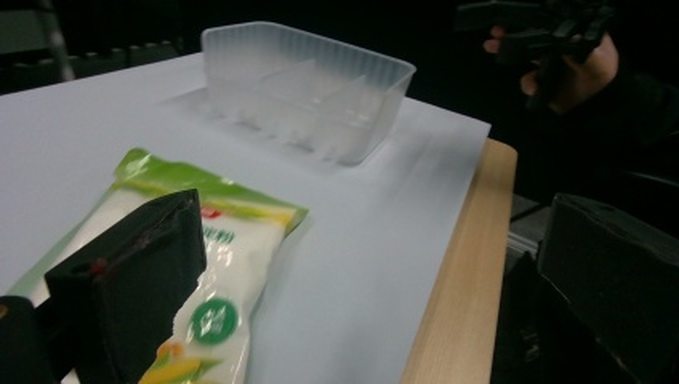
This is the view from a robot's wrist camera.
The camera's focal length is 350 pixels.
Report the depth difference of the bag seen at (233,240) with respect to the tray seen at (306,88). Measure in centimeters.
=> -26.0
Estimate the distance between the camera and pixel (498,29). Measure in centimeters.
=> 36.6
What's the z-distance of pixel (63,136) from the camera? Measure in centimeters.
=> 34.7
